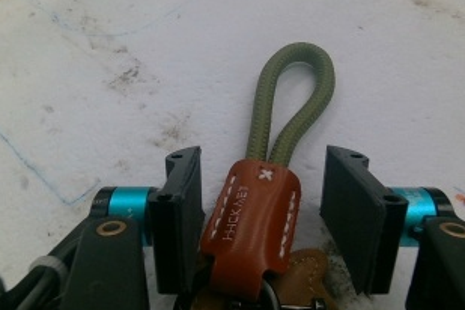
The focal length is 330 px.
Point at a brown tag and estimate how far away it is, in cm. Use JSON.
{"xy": [247, 238], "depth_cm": 8.8}
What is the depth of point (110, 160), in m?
0.119
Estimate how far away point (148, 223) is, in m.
0.075
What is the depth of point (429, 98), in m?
0.132
